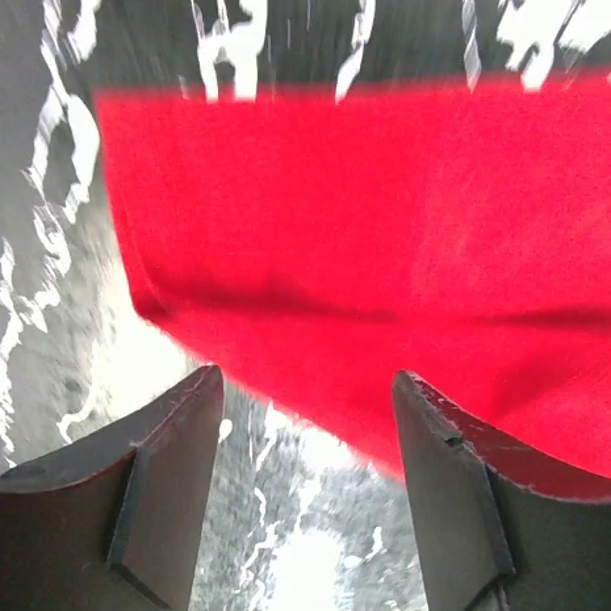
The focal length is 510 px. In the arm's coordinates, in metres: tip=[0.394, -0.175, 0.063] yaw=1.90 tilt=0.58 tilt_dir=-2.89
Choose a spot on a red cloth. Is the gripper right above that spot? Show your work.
Red cloth: pixel (513, 246)
Where the gripper would land: (302, 331)
Gap right in the picture ≈ 0.078 m
Gap up in the picture ≈ 0.034 m
Picture right, in the arm's axes = (cos(yaw), sin(yaw)) = (cos(1.90), sin(1.90)) = (-0.323, 0.946)
Picture up, in the arm's axes = (-sin(yaw), cos(yaw)) = (-0.946, -0.323)
Move = gap right × picture right + gap up × picture up = 0.078 × (-0.323, 0.946) + 0.034 × (-0.946, -0.323) = (-0.057, 0.063) m
New position = tip + move = (0.394, -0.175) + (-0.057, 0.063) = (0.337, -0.112) m
Length of the move = √((-0.057)² + 0.063²) = 0.085 m
Lined up (within 0.02 m)? 0.085 ≥ 0.02, so no
